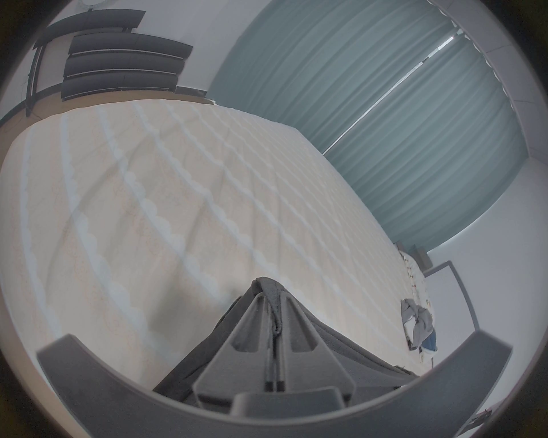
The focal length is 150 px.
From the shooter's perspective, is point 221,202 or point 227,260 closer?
point 227,260

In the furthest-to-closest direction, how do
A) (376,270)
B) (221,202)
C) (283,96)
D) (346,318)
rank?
(283,96) → (376,270) → (346,318) → (221,202)

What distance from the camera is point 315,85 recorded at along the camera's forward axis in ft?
3.379

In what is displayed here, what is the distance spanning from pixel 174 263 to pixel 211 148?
23.9 cm

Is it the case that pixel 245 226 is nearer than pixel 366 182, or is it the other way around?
pixel 245 226

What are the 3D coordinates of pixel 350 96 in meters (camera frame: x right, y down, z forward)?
(0.679, -1.074, 0.964)

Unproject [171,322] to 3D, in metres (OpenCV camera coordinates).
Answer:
(-0.092, 0.093, 0.100)

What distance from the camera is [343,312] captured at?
0.795 feet

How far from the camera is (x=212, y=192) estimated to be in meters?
0.213

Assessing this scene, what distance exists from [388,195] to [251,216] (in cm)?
154.8

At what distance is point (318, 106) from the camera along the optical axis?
3.668ft

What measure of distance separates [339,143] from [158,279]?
151.9 centimetres

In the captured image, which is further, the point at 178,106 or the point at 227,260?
the point at 178,106

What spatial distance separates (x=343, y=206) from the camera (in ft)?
1.996

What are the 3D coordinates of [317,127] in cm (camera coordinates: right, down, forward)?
(41.5, -86.6, 121.8)

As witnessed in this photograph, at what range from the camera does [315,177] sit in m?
0.582

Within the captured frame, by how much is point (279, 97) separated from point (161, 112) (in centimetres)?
140.1

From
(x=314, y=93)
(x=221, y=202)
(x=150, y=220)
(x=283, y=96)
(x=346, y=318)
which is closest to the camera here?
(x=150, y=220)

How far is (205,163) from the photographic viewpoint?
0.778ft

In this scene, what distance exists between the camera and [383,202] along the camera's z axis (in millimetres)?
1273

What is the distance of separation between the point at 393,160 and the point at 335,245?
1.317 m

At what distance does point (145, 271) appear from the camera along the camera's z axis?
0.108 m

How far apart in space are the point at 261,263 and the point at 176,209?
132 millimetres
